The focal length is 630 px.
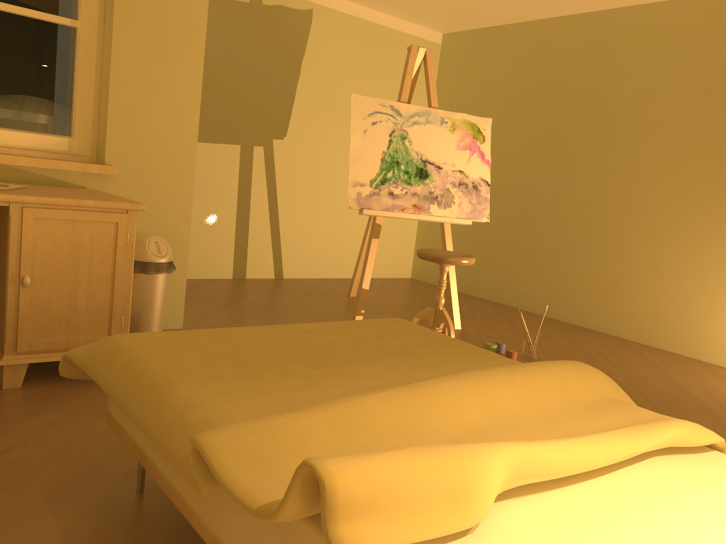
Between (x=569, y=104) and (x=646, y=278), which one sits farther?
(x=569, y=104)

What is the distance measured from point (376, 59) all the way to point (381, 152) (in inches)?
78.9

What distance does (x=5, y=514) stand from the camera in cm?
154

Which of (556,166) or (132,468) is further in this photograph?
(556,166)

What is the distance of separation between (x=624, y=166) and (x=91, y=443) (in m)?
4.05

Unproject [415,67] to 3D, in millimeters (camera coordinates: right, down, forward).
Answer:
(352, -1364, 4192)

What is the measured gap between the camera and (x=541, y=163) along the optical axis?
518cm

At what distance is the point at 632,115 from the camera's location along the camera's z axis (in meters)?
4.58

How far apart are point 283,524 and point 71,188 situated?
2.32 m

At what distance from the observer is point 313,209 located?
551 cm

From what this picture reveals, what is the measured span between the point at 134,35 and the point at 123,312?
1.39 metres

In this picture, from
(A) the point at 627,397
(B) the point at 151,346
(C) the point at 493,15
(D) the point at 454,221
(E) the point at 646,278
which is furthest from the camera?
(C) the point at 493,15

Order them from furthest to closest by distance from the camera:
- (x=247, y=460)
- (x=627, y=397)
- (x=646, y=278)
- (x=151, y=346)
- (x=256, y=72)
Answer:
1. (x=256, y=72)
2. (x=646, y=278)
3. (x=627, y=397)
4. (x=151, y=346)
5. (x=247, y=460)

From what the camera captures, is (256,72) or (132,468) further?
(256,72)

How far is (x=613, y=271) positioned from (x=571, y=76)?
158 cm

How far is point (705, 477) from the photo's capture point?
51.6 inches

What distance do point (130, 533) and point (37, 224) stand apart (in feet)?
4.15

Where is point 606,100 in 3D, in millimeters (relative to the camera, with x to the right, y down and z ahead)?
(1832, -1288, 4731)

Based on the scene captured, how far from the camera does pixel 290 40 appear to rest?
5.07 metres

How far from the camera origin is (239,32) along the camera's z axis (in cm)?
479

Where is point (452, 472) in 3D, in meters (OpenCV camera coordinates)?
(0.13, 0.30, 0.94)

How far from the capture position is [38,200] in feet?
7.37

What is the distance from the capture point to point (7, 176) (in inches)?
110
